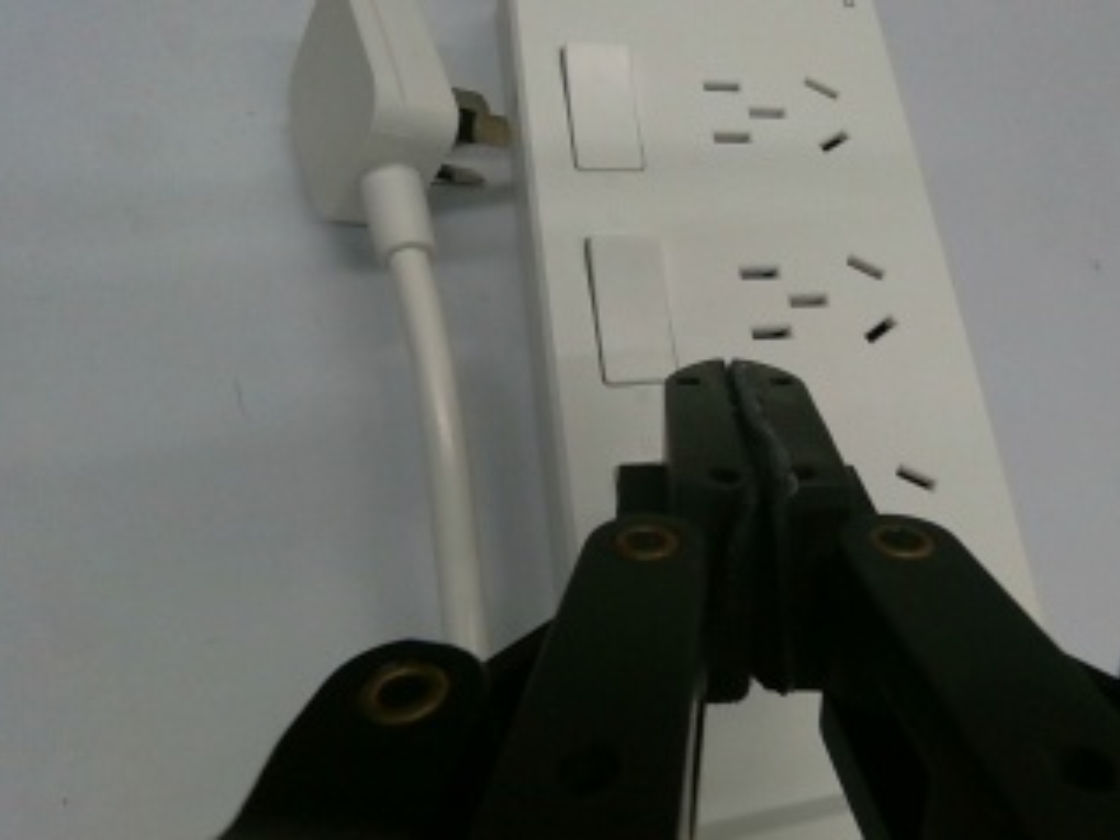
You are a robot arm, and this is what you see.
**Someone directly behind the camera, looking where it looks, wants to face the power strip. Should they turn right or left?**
right

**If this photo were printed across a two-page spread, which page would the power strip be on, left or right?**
right

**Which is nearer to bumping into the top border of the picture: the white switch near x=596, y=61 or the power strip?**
the white switch

